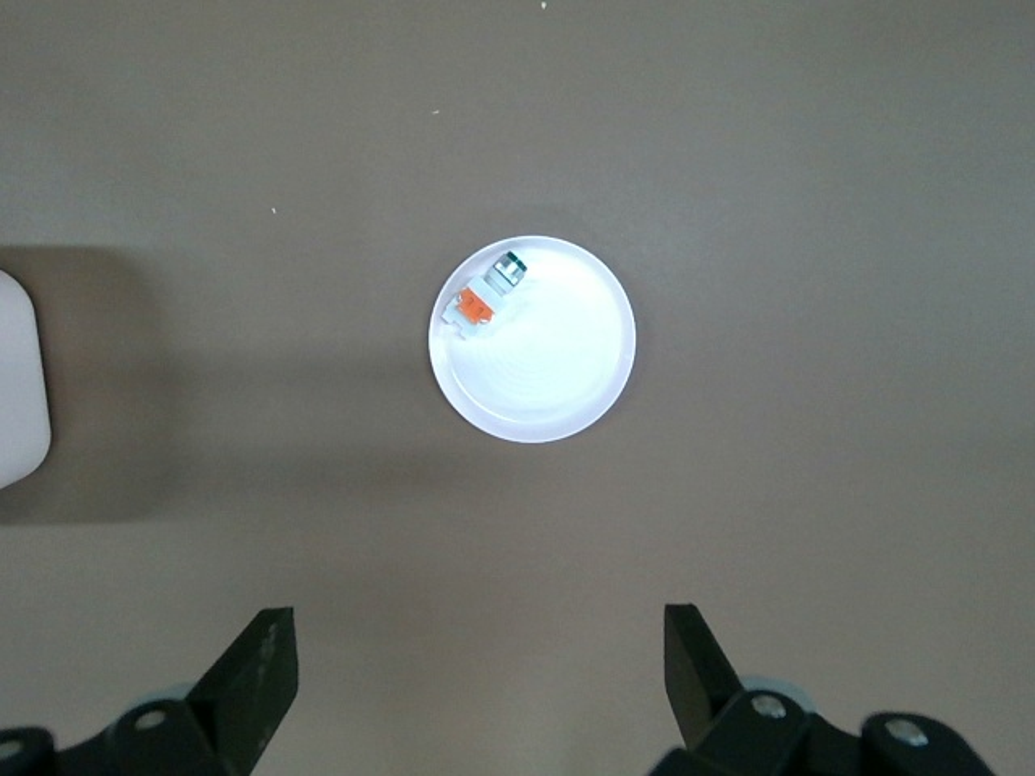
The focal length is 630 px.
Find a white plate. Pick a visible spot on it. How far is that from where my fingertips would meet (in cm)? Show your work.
Where the fingertips would meet: pixel (480, 618), depth ~ 16.4 cm
White plate: pixel (558, 380), depth ~ 58.0 cm
Forward = object depth - fingertip depth = 58.0 - 16.4 = 41.6 cm
Right of the fingertips ~ 4.5 cm
Down from the fingertips ~ -6.9 cm
Total distance = sqrt(forward**2 + right**2 + down**2) = sqrt(41.6**2 + 4.5**2 + (-6.9)**2) = 42.4 cm
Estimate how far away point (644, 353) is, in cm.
58.0
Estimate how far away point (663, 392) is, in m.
0.586
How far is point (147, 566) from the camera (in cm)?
60.1
